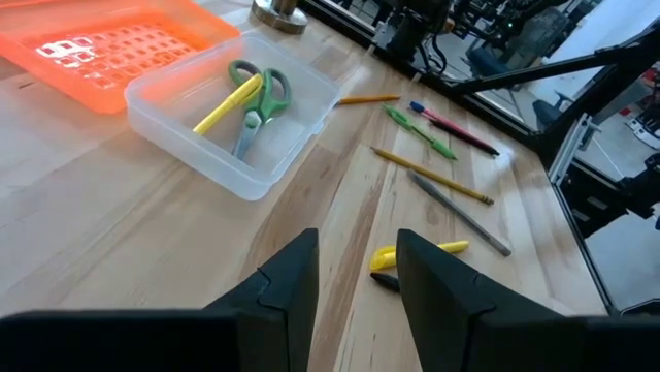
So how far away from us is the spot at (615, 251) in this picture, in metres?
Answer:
It's about 2.860 m away.
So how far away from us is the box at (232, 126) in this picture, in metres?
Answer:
It's about 0.323 m away.
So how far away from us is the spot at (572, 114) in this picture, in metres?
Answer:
It's about 0.647 m away.
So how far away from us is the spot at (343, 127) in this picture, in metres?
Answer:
It's about 0.427 m away.
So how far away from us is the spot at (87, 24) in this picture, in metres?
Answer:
It's about 0.330 m away.
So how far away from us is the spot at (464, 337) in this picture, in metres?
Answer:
It's about 0.064 m away.
